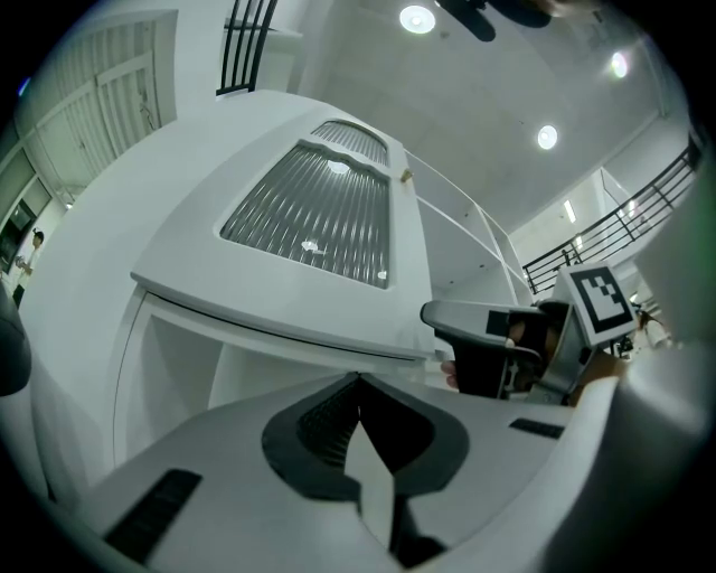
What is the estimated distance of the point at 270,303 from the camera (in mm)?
118

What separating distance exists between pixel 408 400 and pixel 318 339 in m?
0.082

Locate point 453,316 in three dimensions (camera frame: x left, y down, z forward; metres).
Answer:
(-0.082, 0.024, 0.132)

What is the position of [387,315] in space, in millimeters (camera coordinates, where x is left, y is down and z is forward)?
(-29, 26, 157)

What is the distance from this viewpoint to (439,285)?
1.970 ft

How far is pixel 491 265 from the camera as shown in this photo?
0.455 metres

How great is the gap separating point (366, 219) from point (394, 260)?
68 millimetres

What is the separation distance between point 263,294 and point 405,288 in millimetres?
138

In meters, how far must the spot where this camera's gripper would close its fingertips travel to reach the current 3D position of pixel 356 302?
0.056

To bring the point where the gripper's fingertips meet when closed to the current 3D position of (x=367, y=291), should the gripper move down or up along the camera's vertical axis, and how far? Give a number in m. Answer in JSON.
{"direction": "up", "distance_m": 0.050}

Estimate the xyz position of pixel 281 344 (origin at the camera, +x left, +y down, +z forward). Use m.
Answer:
(0.060, 0.045, 0.123)

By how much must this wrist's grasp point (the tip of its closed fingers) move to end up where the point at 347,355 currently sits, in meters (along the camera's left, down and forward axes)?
(0.017, 0.006, 0.032)

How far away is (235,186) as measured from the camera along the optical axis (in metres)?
0.143

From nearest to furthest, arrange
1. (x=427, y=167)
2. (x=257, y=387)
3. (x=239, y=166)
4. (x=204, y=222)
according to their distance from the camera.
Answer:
1. (x=204, y=222)
2. (x=239, y=166)
3. (x=257, y=387)
4. (x=427, y=167)

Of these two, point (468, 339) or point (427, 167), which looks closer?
point (468, 339)

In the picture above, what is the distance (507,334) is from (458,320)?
0.132 ft

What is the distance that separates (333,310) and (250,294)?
66 mm

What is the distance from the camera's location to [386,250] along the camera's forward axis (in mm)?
201

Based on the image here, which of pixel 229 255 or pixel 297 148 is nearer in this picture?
pixel 229 255

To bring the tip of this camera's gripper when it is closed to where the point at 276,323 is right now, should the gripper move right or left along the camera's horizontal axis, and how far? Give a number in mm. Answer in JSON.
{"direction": "left", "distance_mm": 67}

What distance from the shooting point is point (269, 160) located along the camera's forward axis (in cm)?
17.9

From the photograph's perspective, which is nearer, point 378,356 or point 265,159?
point 378,356

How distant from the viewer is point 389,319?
156 millimetres

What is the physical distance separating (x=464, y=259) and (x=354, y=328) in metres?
0.475

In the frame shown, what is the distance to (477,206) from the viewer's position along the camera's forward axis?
0.569 meters

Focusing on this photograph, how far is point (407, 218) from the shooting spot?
24.2cm

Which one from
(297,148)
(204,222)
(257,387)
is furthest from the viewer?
(257,387)
